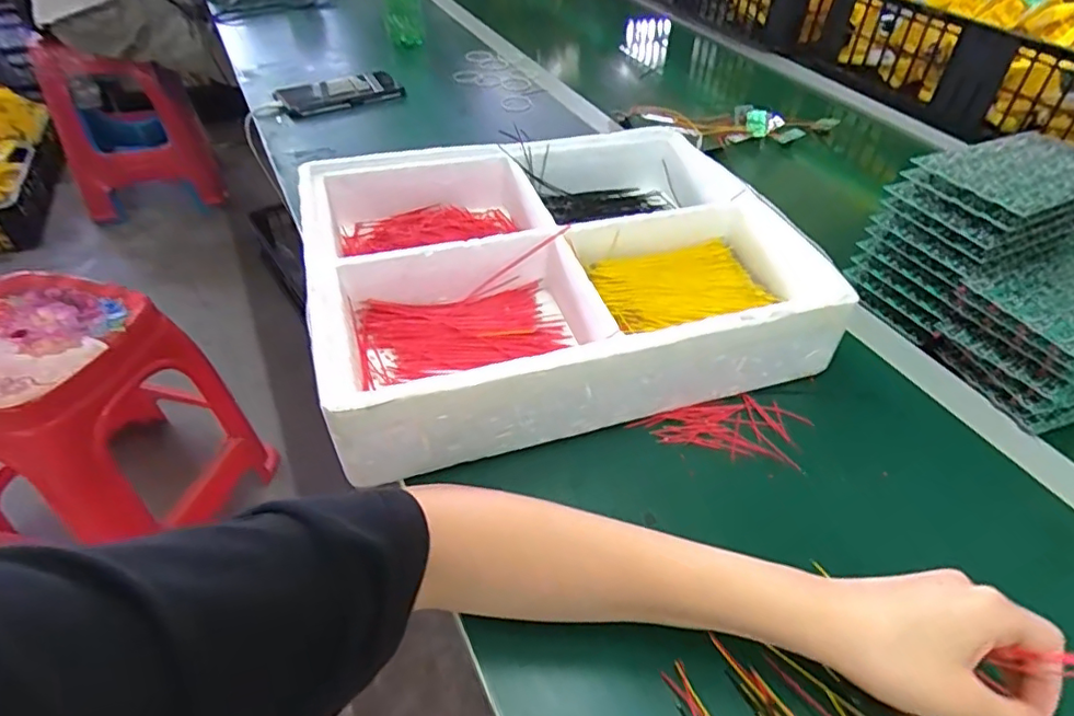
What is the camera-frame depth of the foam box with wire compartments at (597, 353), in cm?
52.5
